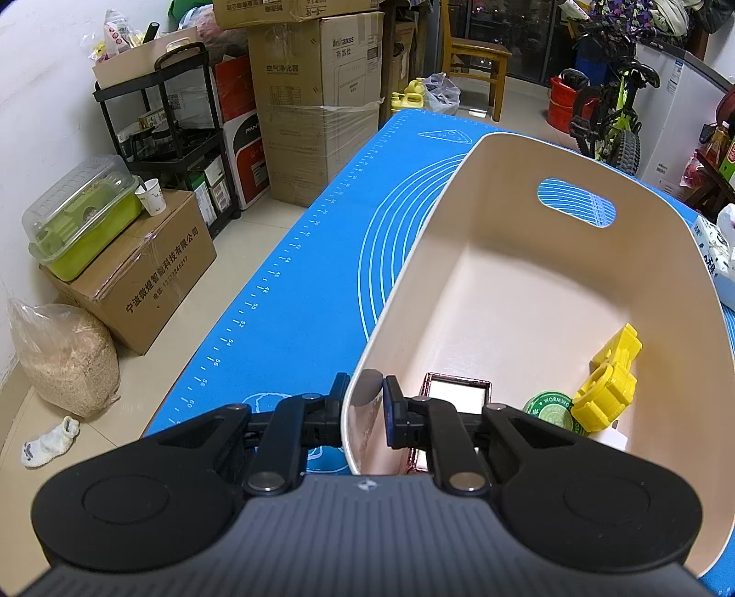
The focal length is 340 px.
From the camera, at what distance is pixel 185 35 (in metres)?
0.56

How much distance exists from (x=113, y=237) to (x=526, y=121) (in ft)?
6.91

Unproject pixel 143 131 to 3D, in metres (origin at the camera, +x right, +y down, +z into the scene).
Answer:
(-0.651, -0.484, 0.738)

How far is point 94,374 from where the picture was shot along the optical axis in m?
0.58

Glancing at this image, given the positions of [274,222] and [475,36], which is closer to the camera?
[274,222]

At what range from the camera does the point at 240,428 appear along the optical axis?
0.246 ft

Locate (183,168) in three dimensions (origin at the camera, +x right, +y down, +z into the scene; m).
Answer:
(-0.493, -0.348, 0.765)

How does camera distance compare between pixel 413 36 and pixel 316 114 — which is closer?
pixel 316 114

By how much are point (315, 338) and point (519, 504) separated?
218mm

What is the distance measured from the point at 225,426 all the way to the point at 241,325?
0.658ft

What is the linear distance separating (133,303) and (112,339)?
186mm

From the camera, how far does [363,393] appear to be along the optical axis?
11.5 cm

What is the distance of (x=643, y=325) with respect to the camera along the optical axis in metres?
0.23

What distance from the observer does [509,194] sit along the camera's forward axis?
0.919 feet

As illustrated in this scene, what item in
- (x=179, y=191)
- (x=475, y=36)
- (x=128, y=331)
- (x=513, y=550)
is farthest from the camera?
(x=475, y=36)

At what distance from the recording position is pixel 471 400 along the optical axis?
164mm

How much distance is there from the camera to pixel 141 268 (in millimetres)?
662

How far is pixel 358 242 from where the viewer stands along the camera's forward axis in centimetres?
32.3

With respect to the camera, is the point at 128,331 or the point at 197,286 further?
the point at 197,286

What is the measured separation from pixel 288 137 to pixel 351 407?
3.195 feet

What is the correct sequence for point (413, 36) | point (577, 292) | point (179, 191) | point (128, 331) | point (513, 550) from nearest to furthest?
point (513, 550)
point (577, 292)
point (128, 331)
point (179, 191)
point (413, 36)

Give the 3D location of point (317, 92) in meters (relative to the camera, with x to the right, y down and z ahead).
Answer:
(-0.136, -0.535, 0.759)

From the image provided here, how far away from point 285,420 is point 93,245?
2.723 feet
